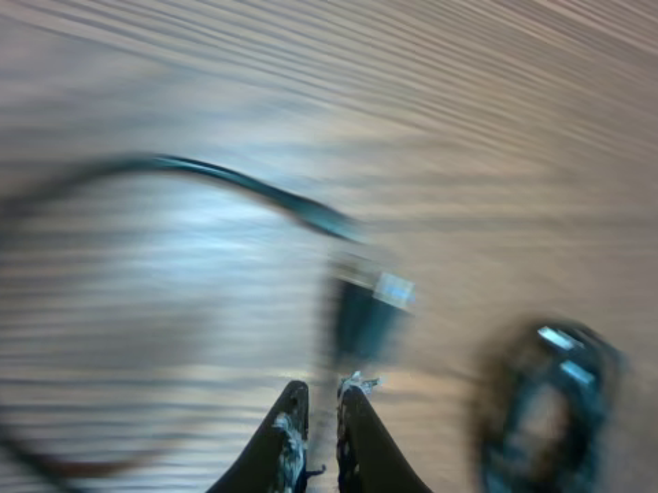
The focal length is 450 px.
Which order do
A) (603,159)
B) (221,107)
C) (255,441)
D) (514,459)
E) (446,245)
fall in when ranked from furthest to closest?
(603,159) → (514,459) → (446,245) → (221,107) → (255,441)

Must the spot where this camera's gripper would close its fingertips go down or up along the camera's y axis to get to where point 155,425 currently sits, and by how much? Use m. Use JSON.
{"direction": "down", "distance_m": 0.037}

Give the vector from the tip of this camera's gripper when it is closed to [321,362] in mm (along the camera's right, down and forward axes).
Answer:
(-3, 19, 108)

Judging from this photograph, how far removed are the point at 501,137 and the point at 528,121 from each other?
0.079 feet

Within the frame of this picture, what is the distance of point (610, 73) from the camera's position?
0.926ft

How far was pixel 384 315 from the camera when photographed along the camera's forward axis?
216 mm

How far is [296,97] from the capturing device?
0.20 meters

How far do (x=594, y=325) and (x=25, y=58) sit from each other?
1.069ft

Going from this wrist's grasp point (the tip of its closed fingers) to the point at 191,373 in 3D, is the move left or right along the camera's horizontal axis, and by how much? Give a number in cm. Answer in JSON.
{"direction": "left", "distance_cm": 5.5}

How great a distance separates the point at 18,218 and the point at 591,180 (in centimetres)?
30.1

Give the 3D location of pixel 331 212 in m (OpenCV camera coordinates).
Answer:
(0.001, -0.015, 0.203)

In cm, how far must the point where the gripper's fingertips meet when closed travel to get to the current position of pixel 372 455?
3.3

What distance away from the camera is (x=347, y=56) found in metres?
0.20

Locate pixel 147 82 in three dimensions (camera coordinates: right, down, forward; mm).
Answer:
(-69, -63, 170)

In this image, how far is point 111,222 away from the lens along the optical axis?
0.17 metres

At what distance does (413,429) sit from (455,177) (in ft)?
0.43

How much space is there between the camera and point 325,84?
0.657ft

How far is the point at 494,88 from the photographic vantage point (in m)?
0.24

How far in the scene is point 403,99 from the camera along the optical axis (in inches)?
8.56

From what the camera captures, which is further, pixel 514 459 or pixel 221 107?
pixel 514 459

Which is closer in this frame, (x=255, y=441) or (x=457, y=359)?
(x=255, y=441)

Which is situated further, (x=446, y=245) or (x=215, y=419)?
(x=446, y=245)

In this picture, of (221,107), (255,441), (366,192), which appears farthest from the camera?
(366,192)

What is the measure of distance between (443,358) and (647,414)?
191mm

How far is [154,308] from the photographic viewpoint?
0.567 feet

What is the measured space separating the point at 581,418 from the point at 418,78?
9.16 inches

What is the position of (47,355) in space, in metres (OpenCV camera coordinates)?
(-0.101, 0.039, 0.158)
